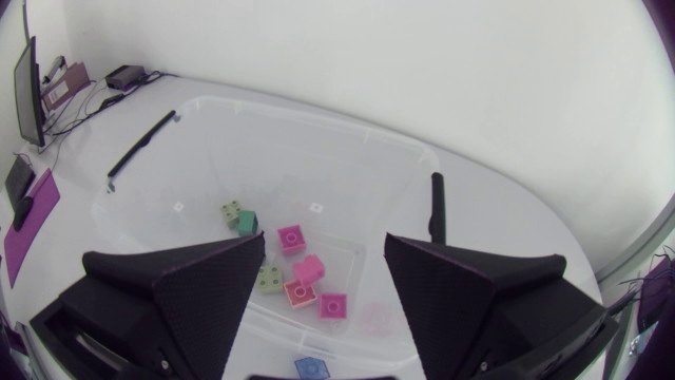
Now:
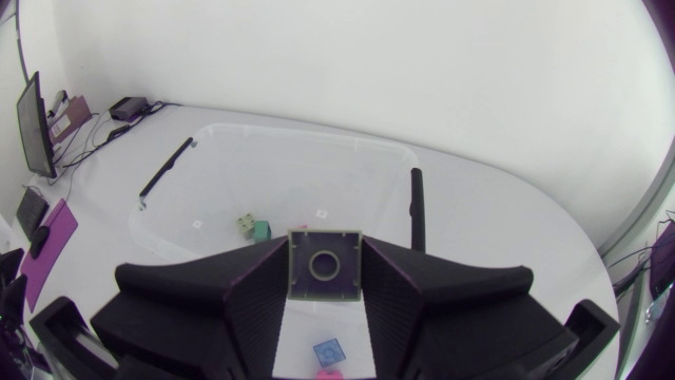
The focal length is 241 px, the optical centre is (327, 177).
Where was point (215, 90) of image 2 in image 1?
[215, 62]
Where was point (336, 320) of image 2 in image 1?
[323, 330]
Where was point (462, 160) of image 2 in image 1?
[471, 163]
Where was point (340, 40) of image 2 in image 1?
[354, 19]
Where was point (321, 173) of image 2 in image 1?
[321, 164]
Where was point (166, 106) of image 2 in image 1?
[163, 76]
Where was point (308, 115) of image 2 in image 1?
[311, 97]
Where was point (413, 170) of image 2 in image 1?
[434, 175]
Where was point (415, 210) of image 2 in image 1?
[434, 225]
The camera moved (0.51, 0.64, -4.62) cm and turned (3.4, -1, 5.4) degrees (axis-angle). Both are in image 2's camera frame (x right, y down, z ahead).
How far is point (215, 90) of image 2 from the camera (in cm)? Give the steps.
Same point in image 1: (215, 62)
Lens distortion: too large to triangulate
Estimated depth: about 66.8 cm
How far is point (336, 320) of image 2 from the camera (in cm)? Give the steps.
Same point in image 1: (323, 330)
Lens distortion: too large to triangulate
Estimated depth: about 28.3 cm
